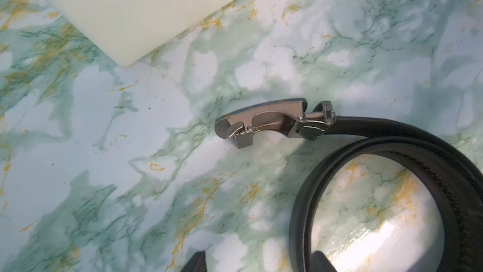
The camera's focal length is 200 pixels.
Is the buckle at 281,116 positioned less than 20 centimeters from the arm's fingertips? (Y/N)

Y

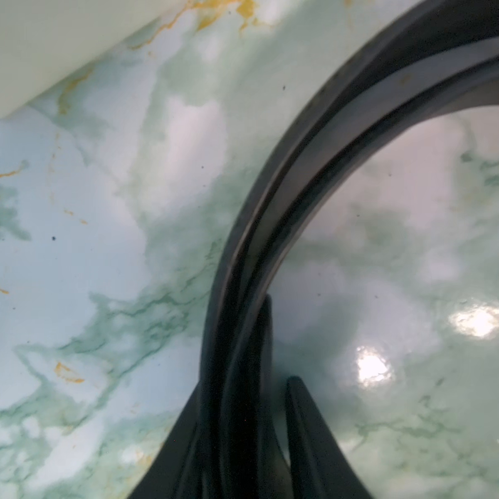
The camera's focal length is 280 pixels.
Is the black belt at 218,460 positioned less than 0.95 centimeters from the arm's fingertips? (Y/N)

N

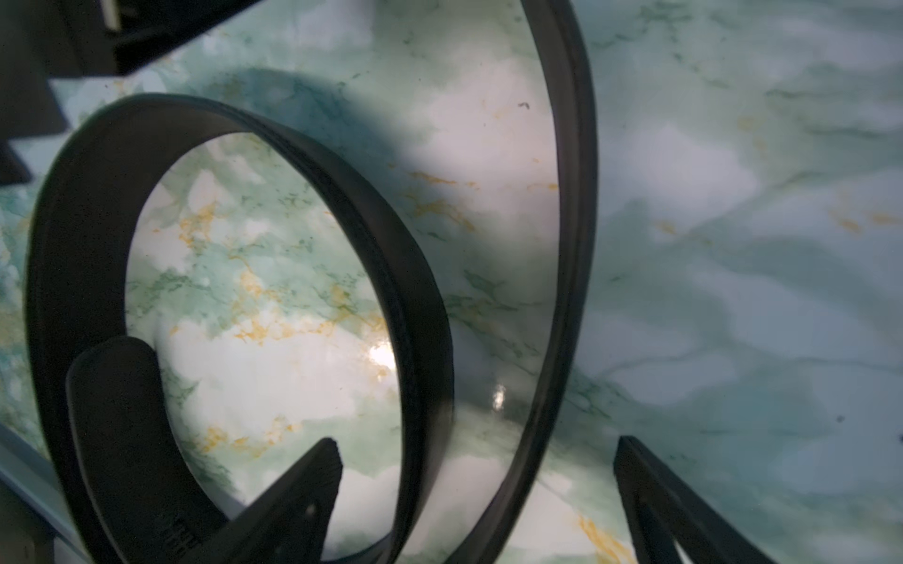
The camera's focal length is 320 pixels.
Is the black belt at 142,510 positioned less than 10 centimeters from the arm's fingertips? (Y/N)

N

